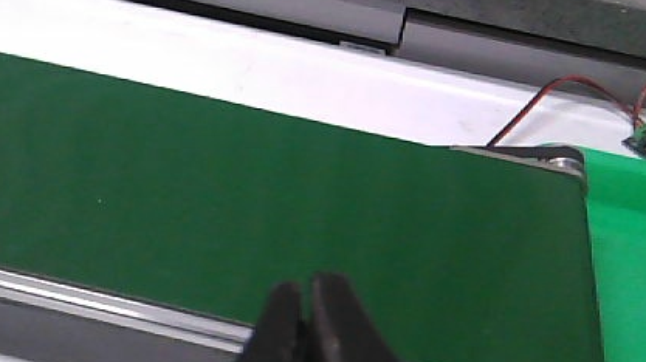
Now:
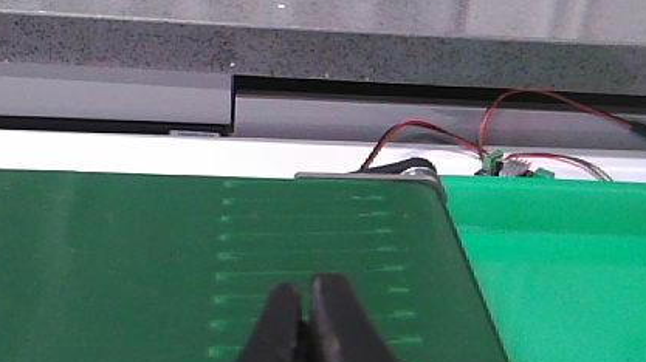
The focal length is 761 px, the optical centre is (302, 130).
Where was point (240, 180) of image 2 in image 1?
[404, 142]
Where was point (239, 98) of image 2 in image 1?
[410, 23]
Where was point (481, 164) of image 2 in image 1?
[631, 131]
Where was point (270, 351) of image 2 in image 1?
on the gripper
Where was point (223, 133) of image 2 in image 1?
[388, 51]
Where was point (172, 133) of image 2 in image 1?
[341, 45]
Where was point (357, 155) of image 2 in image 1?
[511, 99]
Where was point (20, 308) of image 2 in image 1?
[222, 241]
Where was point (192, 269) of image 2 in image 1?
[355, 230]
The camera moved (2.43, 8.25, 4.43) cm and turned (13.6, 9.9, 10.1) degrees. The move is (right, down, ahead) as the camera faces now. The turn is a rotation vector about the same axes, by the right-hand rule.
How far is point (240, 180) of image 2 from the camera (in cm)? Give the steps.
Match in image 1: (404, 142)
Lens distortion: small
With the camera's turn undone = (404, 142) rotated by (-13.6, -9.9, -10.1) degrees = (290, 318)
Shift in y = 318 - 180 = 138 px
Pixels from centre = 318 - 130 = 188 px
Depth = (focal length * move down - pixels from centre * move ahead) / shift = (761 * 8.25 - 188 * 4.43) / 138 = (6278.25 - 832.84) / 138 = 5445.41 / 138 = 39.5 cm
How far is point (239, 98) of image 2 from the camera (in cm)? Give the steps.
Match in image 1: (410, 23)
Lens distortion: small
With the camera's turn undone = (410, 23) rotated by (-13.6, -9.9, -10.1) degrees = (273, 199)
Shift in y = 199 - 98 = 101 px
Pixels from centre = 199 - 130 = 69 px
Depth = (focal length * move down - pixels from centre * move ahead) / shift = (761 * 8.25 - 69 * 4.43) / 101 = (6278.25 - 305.67) / 101 = 5972.58 / 101 = 59.1 cm
